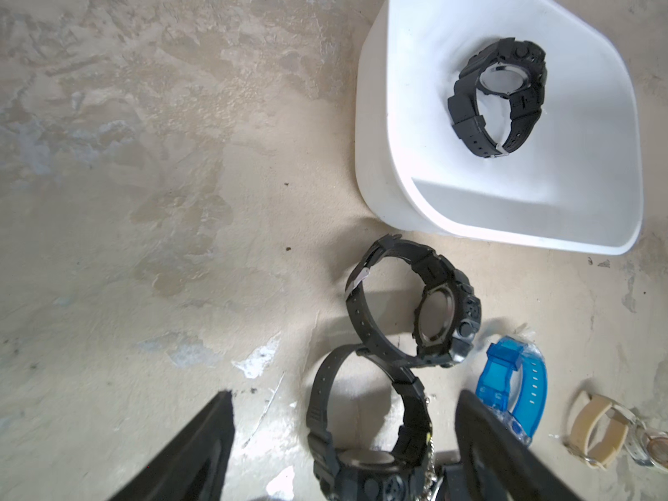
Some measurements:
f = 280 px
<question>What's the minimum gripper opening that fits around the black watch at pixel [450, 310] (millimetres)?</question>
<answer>78 millimetres, roughly.</answer>
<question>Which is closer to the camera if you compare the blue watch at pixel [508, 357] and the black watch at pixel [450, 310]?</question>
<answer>It looks like the black watch is nearer.</answer>
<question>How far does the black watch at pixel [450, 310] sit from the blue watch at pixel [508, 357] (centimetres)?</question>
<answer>It comes to 8.4 centimetres.</answer>
